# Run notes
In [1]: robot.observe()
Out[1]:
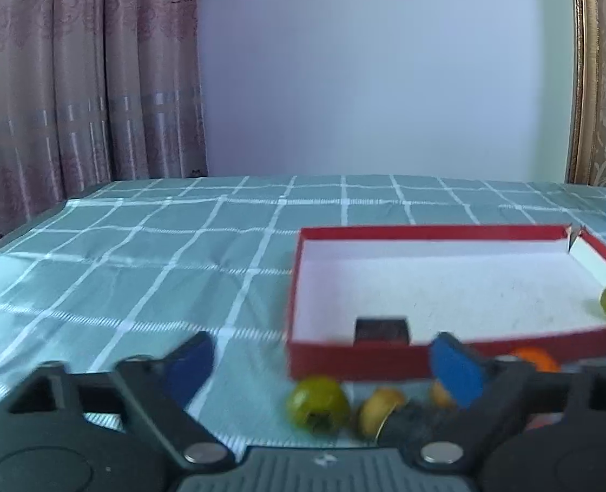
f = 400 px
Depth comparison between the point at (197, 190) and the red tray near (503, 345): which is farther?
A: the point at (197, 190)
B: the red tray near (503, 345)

A

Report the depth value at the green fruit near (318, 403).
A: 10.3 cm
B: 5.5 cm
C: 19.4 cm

C

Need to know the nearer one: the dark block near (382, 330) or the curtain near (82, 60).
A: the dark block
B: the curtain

A

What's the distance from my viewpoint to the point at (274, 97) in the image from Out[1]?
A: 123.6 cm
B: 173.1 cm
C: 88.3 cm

A

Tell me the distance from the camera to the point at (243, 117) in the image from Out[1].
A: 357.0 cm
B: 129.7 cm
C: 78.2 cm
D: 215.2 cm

B

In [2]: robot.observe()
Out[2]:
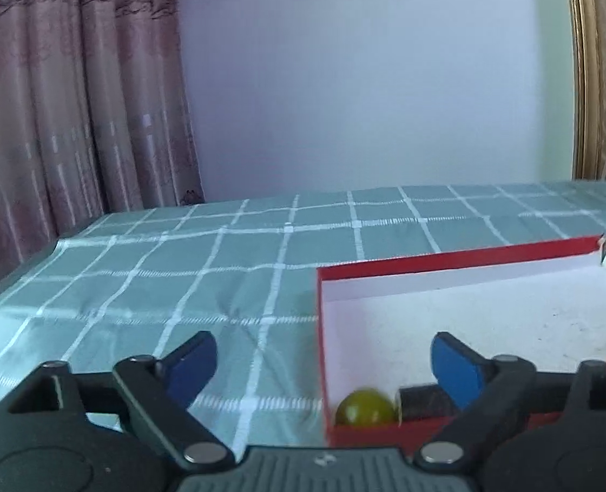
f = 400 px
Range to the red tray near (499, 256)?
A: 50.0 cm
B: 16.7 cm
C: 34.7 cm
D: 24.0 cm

C

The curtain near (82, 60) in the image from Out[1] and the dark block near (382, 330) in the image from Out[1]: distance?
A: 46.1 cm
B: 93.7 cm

B

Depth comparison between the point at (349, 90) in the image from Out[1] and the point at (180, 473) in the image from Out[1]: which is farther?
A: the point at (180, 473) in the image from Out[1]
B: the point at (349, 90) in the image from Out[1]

B

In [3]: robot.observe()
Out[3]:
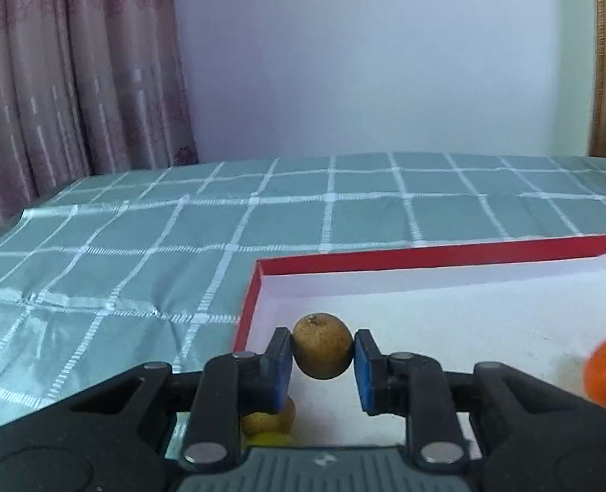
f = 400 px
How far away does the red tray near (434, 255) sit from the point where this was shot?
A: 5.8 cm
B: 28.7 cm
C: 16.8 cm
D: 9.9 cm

B

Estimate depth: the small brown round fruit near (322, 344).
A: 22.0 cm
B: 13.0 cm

B

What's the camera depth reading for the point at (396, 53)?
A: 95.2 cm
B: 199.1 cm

A

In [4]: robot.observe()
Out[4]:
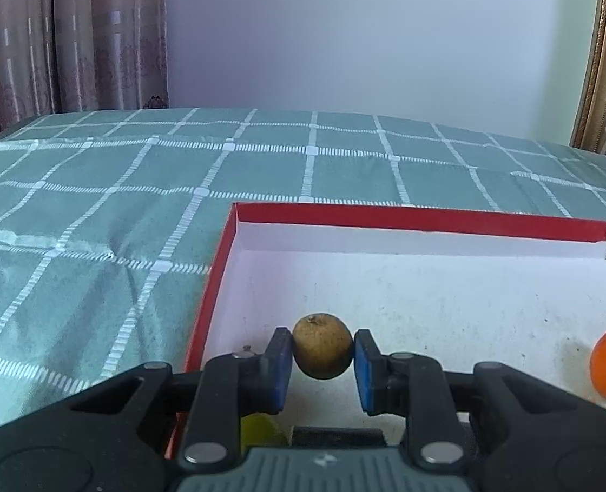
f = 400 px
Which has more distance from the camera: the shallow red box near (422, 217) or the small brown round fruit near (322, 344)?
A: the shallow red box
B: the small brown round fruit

A

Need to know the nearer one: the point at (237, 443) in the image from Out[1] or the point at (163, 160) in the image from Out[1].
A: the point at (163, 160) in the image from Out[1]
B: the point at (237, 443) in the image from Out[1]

B

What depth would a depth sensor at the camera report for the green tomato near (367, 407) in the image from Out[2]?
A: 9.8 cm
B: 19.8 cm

B

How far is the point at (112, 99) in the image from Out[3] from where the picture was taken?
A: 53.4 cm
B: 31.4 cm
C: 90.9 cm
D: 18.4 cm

C

